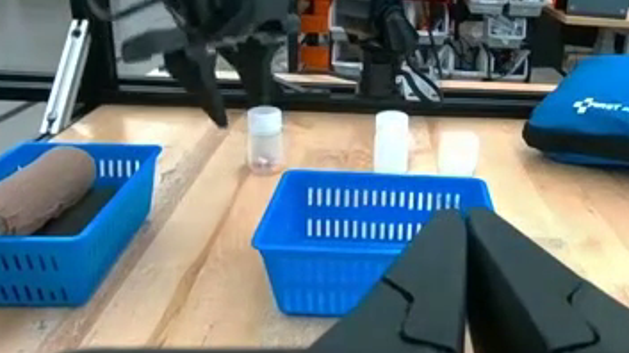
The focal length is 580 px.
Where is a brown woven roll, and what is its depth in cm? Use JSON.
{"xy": [11, 209], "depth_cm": 34.0}
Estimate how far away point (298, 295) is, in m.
0.353
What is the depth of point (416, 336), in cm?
6.1
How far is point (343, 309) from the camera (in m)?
0.358
